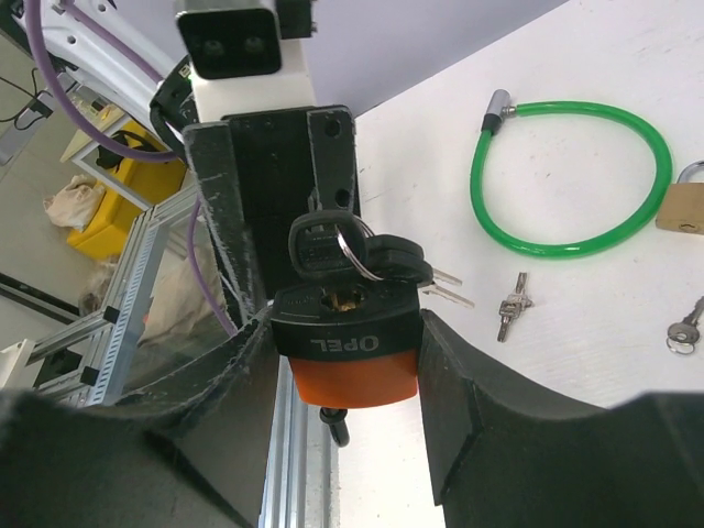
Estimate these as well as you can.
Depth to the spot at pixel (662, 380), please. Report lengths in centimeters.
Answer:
About 30.8 centimeters.
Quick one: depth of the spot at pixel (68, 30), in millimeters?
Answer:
About 332 millimeters.
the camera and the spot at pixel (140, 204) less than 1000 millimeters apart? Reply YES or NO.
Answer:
NO.
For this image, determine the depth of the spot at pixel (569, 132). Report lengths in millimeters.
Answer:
About 470 millimeters.
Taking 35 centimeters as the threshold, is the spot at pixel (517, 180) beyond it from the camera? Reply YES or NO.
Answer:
YES.
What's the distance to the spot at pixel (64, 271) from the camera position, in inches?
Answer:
About 98.8 inches.
